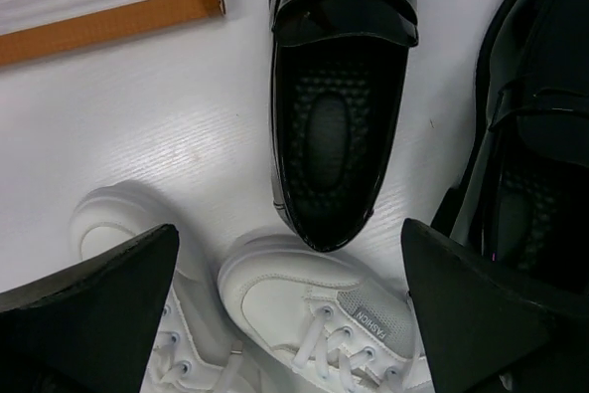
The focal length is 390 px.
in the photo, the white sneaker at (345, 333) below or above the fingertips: below
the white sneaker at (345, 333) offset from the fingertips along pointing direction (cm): 1.0
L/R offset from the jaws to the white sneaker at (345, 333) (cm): right: 3.5
